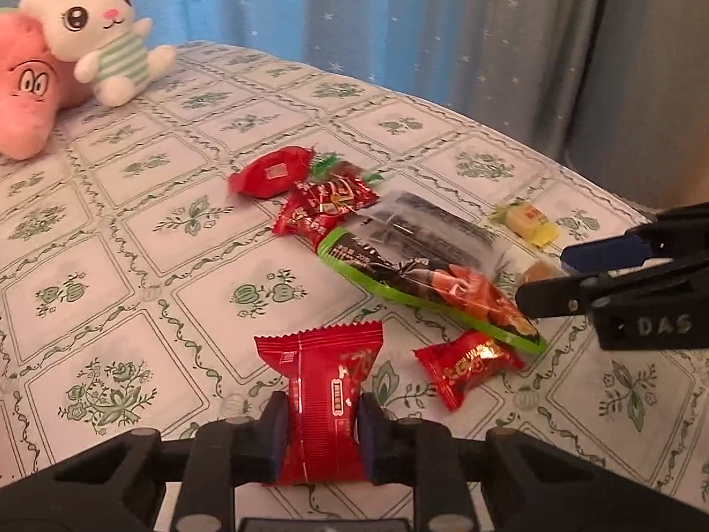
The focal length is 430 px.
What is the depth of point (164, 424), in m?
0.178
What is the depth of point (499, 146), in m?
0.335
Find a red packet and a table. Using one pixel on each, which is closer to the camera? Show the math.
Red packet: pixel (325, 395), depth ≈ 14.1 cm
Table: pixel (66, 257), depth ≈ 25.0 cm
Depths: 14.1 < 25.0
Closer: red packet
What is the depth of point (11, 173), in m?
0.335
